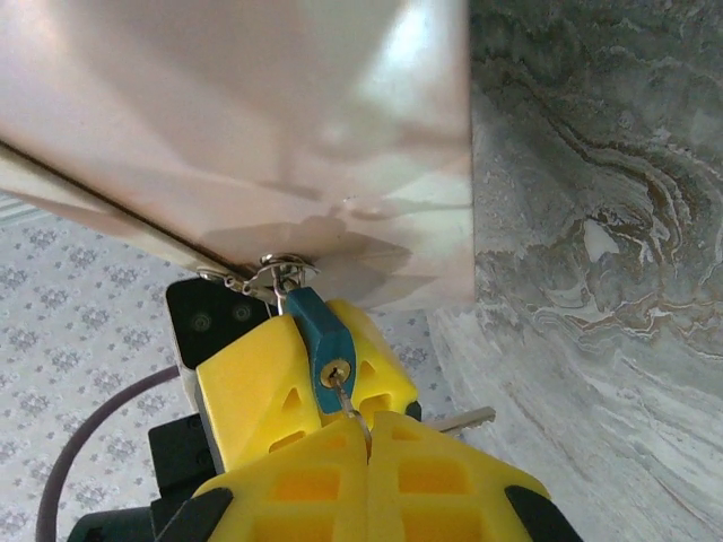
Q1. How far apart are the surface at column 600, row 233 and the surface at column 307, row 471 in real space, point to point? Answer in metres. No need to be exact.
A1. 0.16m

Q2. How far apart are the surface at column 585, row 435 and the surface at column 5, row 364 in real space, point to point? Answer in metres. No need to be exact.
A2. 0.90m

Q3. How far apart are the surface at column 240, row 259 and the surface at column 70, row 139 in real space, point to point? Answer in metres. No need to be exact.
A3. 0.06m

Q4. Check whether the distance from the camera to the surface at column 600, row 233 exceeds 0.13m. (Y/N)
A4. Y

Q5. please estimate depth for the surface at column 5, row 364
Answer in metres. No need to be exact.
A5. 0.75m

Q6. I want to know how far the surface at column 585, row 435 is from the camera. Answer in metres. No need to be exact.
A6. 0.25m

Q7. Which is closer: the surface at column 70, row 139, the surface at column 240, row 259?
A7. The surface at column 70, row 139

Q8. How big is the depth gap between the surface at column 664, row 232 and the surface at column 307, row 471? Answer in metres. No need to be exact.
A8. 0.07m

